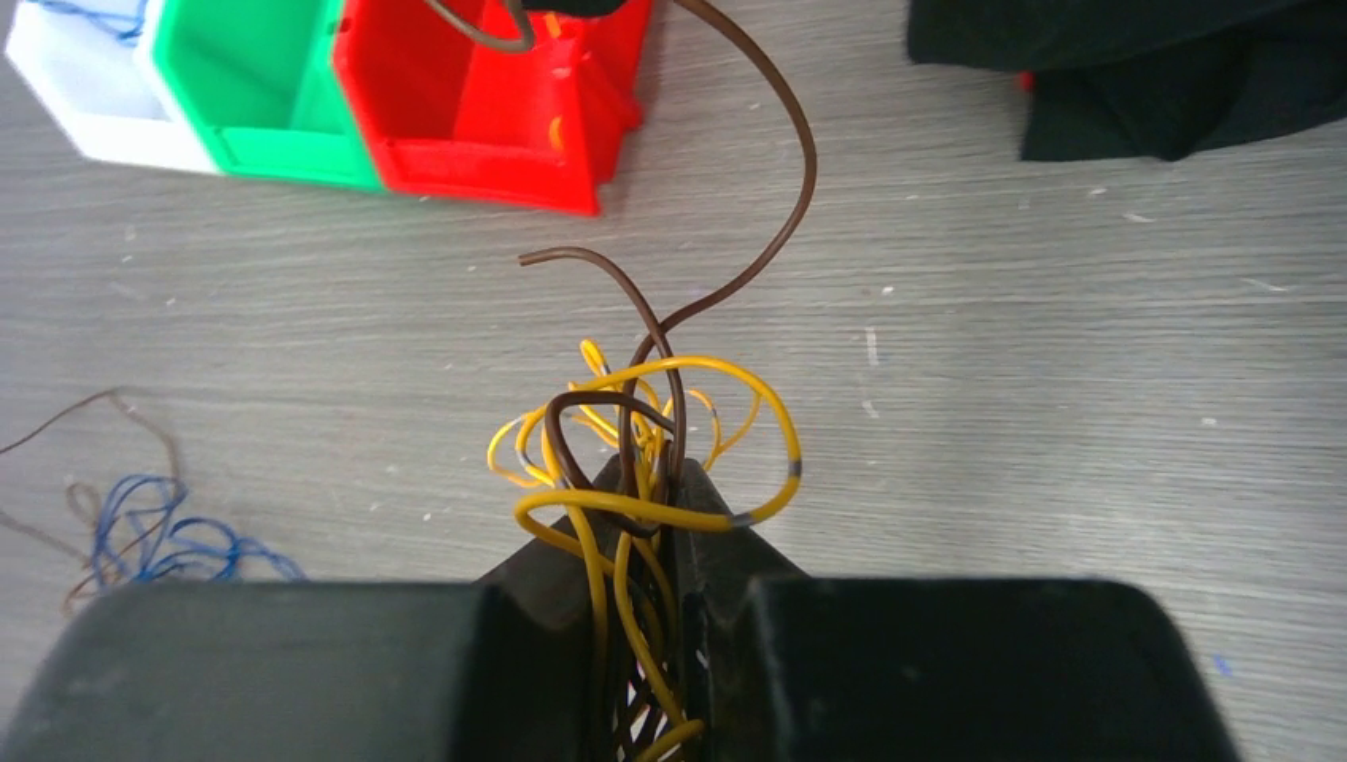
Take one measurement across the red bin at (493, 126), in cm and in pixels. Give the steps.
Physical size ≈ 13.2 cm
Edge pixels: (351, 107), (639, 107)
Size in the image = 639 - 351 = 288 px
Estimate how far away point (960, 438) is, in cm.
27.6
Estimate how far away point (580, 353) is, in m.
0.336
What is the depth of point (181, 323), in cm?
42.8
